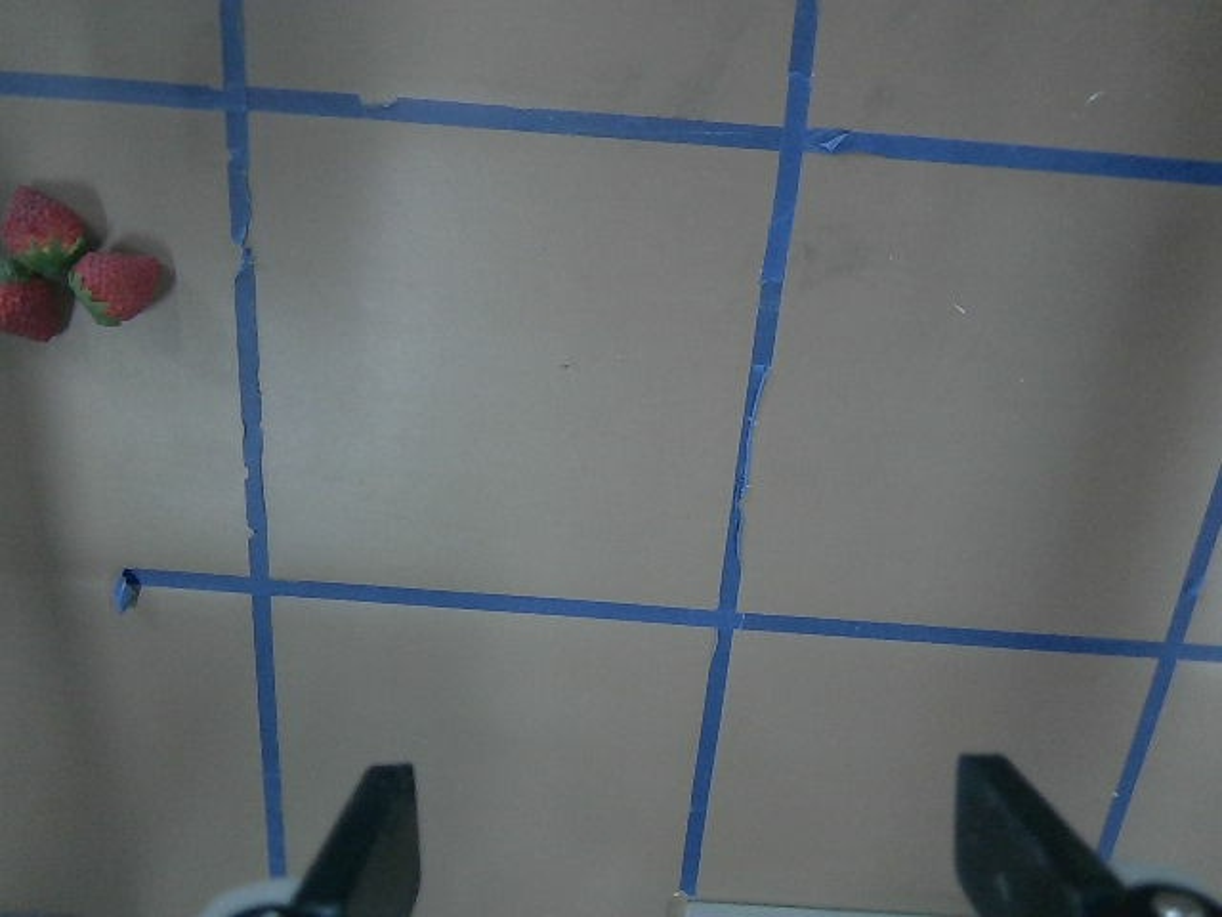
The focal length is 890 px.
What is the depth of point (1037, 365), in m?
0.42
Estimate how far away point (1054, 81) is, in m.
0.38
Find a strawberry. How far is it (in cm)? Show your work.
Position in the image: (117, 285)
Edges: (86, 305), (147, 256)
Apparent size = √((147 − 86)² + (305 − 256)²) = 78 px
Physical size ≈ 3.4 cm
Distance = focal length × physical size / apparent size = 890 × 3.4 / 78 = 38.8 cm
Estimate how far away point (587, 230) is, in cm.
40.2
